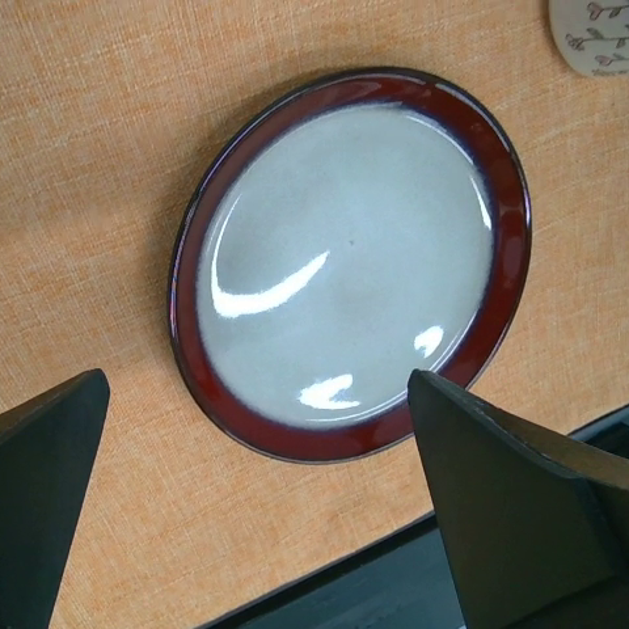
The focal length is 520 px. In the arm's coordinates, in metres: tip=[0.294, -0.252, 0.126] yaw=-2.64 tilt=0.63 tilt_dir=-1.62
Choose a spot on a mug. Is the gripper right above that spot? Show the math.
Mug: at (606, 38)
Spot straight below the gripper: (186, 295)
Error right in the image ≈ 0.199 m
Error up in the image ≈ 0.109 m
Image right, in the arm's axes = (cos(yaw), sin(yaw)) = (cos(-2.64), sin(-2.64)) = (-0.877, -0.481)
Image up, in the arm's axes = (-sin(yaw), cos(yaw)) = (0.481, -0.877)
Move = error right * image right + error up * image up = 0.199 * (-0.877, -0.481) + 0.109 * (0.481, -0.877) = (-0.122, -0.191) m
Target = tip + move = (0.294, -0.252) + (-0.122, -0.191) = (0.172, -0.443) m
Length of the move = sqrt((-0.122)^2 + (-0.191)^2) = 0.227 m
Lined up (within 0.02 m)? 0.227 >= 0.02, so no
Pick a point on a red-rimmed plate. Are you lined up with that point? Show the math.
Red-rimmed plate: at (355, 239)
Spot straight below the gripper: (186, 295)
Error right in the image ≈ 0.088 m
Error up in the image ≈ 0.017 m
Image right, in the arm's axes = (cos(yaw), sin(yaw)) = (cos(-2.64), sin(-2.64)) = (-0.877, -0.481)
Image up, in the arm's axes = (-sin(yaw), cos(yaw)) = (0.481, -0.877)
Move = error right * image right + error up * image up = 0.088 * (-0.877, -0.481) + 0.017 * (0.481, -0.877) = (-0.069, -0.057) m
Target = tip + move = (0.294, -0.252) + (-0.069, -0.057) = (0.225, -0.309) m
Length of the move = sqrt((-0.069)^2 + (-0.057)^2) = 0.089 m
Lined up (within 0.02 m)? 0.089 >= 0.02, so no
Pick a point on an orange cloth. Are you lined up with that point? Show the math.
Orange cloth: at (29, 143)
Spot straight below the gripper: (186, 295)
Error right in the image ≈ -0.055 m
Error up in the image ≈ 0.063 m
Image right, in the arm's axes = (cos(yaw), sin(yaw)) = (cos(-2.64), sin(-2.64)) = (-0.877, -0.481)
Image up, in the arm's axes = (-sin(yaw), cos(yaw)) = (0.481, -0.877)
Move = error right * image right + error up * image up = -0.055 * (-0.877, -0.481) + 0.063 * (0.481, -0.877) = (0.079, -0.029) m
Target = tip + move = (0.294, -0.252) + (0.079, -0.029) = (0.373, -0.281) m
Length of the move = sqrt(0.079^2 + (-0.029)^2) = 0.084 m
Lined up (within 0.02 m)? 0.084 >= 0.02, so no
